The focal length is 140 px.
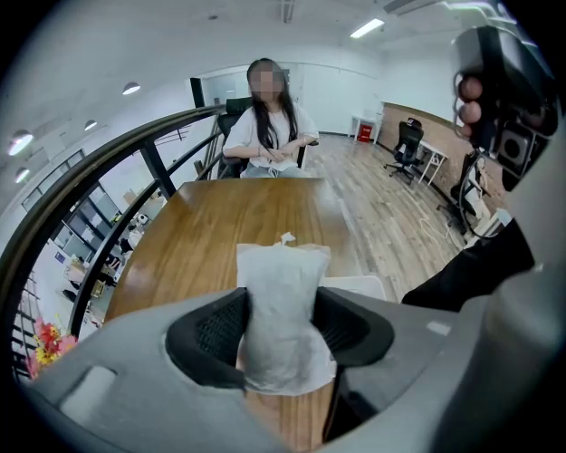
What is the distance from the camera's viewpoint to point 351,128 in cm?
367.0

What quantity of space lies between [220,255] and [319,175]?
2.06 m

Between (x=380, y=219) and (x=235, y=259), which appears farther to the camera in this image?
(x=380, y=219)

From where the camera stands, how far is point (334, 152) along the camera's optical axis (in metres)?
2.75

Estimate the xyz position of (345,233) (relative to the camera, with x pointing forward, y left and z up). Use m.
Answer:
(0.325, -0.156, -0.018)

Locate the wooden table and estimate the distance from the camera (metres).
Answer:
(222, 229), 0.336 metres

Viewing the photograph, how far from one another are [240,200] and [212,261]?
20.9cm

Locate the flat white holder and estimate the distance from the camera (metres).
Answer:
[359,287], 0.186 metres

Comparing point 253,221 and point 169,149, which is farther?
point 169,149

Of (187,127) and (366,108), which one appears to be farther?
(187,127)

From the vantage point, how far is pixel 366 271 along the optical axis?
3.284ft

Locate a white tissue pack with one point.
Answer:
(282, 304)

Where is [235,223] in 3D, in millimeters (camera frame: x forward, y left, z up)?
(349, 126, 8)

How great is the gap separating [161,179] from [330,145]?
3.69 m

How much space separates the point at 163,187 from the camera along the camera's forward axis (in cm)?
48.6

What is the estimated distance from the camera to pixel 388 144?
3126 mm

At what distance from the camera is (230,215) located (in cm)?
37.0

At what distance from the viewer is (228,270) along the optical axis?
0.867 ft

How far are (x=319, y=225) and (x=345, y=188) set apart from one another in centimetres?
171.7

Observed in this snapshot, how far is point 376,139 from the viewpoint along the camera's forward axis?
11.750 feet
